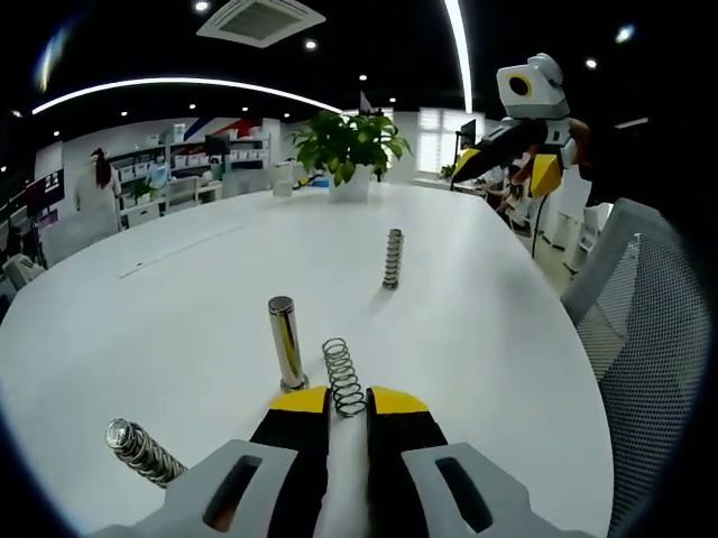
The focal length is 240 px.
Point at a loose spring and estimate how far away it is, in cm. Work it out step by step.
Location: (342, 379)
Edge pixels: (328, 380), (356, 374)
Size in the image = √((356 - 328)² + (380 - 374)²) = 29 px
Physical size ≈ 1.7 cm
Depth = focal length · physical size / size in the image = 240 · 1.7 / 29 = 14.1 cm
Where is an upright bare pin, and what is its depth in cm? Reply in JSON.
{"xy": [285, 343], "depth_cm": 10.4}
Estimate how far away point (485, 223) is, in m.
0.581
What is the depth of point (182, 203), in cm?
225.0
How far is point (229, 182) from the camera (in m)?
2.735
